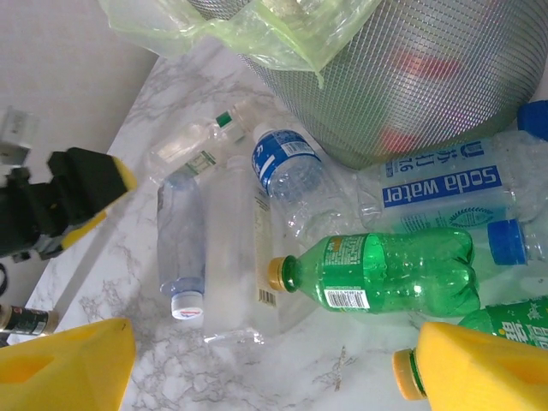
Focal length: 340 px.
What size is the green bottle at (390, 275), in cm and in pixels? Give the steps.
Actual span ≈ 15.4 cm
Endpoints: (270, 284), (473, 270)
Span in the image = sqrt((473 - 270)^2 + (284 - 270)^2) = 203 px
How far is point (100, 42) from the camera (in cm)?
73.5
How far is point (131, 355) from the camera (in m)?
0.09
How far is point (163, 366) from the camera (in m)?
0.37
